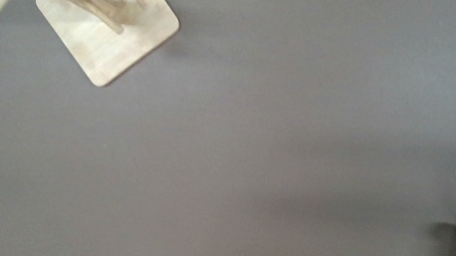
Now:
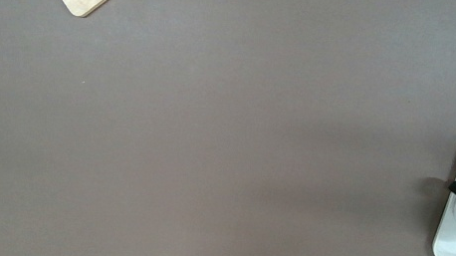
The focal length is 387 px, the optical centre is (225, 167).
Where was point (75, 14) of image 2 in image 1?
[96, 84]
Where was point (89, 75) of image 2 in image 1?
[110, 139]
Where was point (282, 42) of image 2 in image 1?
[291, 101]
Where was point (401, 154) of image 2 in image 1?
[412, 202]
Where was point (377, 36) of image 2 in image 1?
[381, 92]
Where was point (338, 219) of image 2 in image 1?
out of view
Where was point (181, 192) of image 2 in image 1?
[200, 246]
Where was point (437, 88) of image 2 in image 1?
[442, 138]
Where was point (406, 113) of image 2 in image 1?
[414, 162]
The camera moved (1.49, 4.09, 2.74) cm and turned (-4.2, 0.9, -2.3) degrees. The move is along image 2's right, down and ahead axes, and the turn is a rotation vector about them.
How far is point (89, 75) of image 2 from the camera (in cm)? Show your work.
Match in image 1: (110, 139)
Lens distortion: small
With the camera's turn undone = (110, 139) rotated by (4.2, -0.9, 2.3) degrees = (104, 105)
Shift in y = 105 − 75 = 30 px
Pixels from centre = 105 − 167 = -62 px
Depth = (focal length × move down − pixels from centre × move ahead) / shift = (387 × 4.09 − (-62) × 2.74) / 30 = (1582.83 − (-169.88)) / 30 = 1752.71 / 30 = 58.4 cm
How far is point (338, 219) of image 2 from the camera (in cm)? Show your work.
Match in image 1: out of view, so can't triangulate
Depth by eye ≈ 61.0 cm
